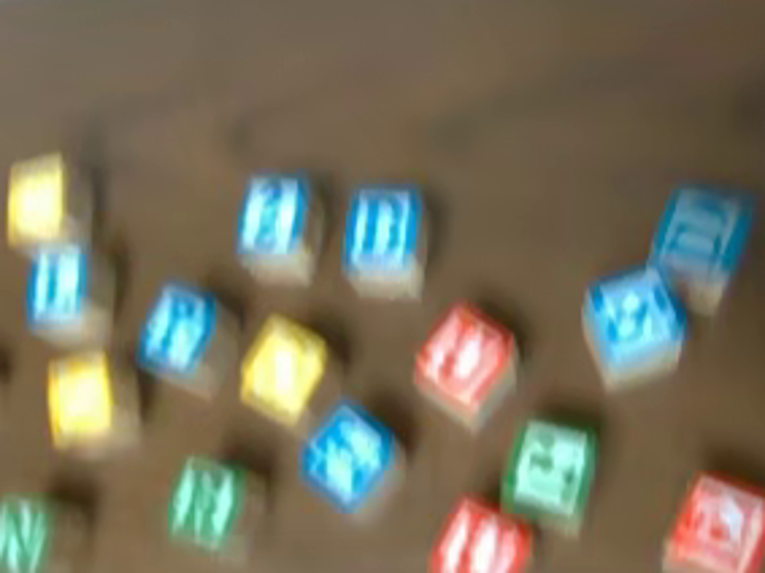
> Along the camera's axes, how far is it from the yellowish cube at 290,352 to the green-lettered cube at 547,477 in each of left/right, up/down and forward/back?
9.9 cm to the right / 4.9 cm down / 4.3 cm back
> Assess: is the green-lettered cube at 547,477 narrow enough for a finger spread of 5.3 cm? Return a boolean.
True
